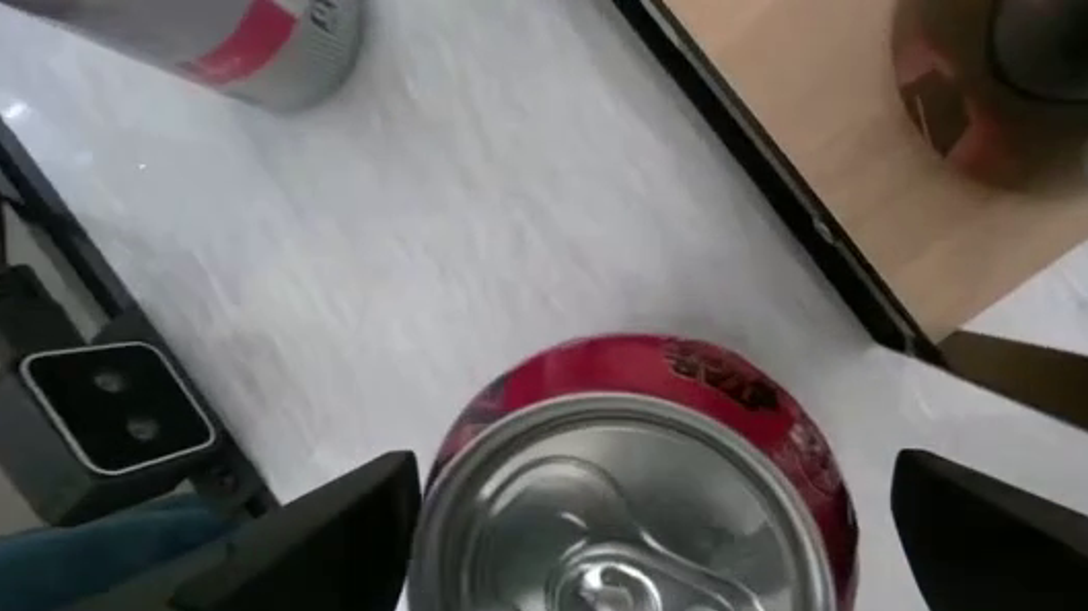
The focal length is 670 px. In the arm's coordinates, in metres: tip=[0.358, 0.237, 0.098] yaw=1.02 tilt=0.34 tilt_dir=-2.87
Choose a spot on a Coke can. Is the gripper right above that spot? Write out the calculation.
Coke can: at (632, 597)
Spot straight below the gripper: (662, 483)
Gap right in the picture ≈ 0.001 m
Gap up in the picture ≈ -0.007 m
Picture right, in the arm's axes = (cos(yaw), sin(yaw)) = (cos(1.02), sin(1.02)) = (0.523, 0.852)
Picture up, in the arm's axes = (-sin(yaw), cos(yaw)) = (-0.852, 0.523)
Move = gap right × picture right + gap up × picture up = 0.001 × (0.523, 0.852) + (-0.007) × (-0.852, 0.523) = (0.006, -0.003) m
New position = tip + move = (0.358, 0.237) + (0.006, -0.003) = (0.364, 0.234) m
Length of the move = √(0.006² + (-0.003)²) = 0.007 m
Lined up (within 0.02 m)? 0.007 < 0.02, so yes
